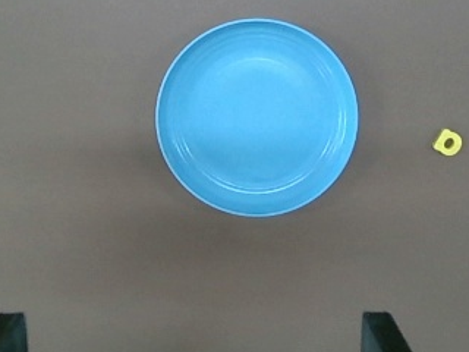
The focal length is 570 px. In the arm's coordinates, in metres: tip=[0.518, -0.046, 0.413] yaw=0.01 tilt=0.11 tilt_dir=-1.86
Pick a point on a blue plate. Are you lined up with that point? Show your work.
Blue plate: pixel (255, 118)
Going straight down, the gripper lands at: (235, 91)
Gap right in the image ≈ 0.020 m
Gap up in the image ≈ -0.027 m
Image right, in the arm's axes = (cos(yaw), sin(yaw)) = (cos(0.01), sin(0.01)) = (1.000, 0.010)
Image up, in the arm's axes = (-sin(yaw), cos(yaw)) = (-0.010, 1.000)
Move = gap right × image right + gap up × image up = 0.020 × (1.000, 0.010) + (-0.027) × (-0.010, 1.000) = (0.020, -0.027) m
Goal = tip + move = (0.518, -0.046) + (0.020, -0.027) = (0.538, -0.073) m
Distance to move = √(0.020² + (-0.027)²) = 0.034 m
Lined up (within 0.02 m)? 0.034 ≥ 0.02, so no
